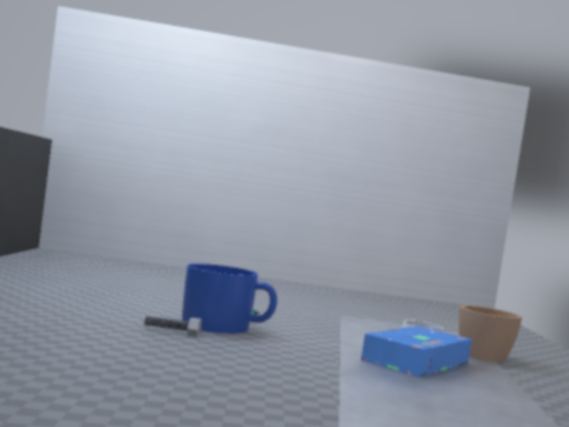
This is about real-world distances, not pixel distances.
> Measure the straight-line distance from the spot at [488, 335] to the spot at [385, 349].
17 centimetres
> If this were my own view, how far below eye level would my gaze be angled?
1 degree
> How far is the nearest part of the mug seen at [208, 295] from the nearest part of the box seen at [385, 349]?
13 centimetres
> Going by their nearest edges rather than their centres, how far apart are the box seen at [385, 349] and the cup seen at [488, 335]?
3 centimetres
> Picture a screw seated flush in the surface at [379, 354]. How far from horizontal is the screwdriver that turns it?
0 degrees
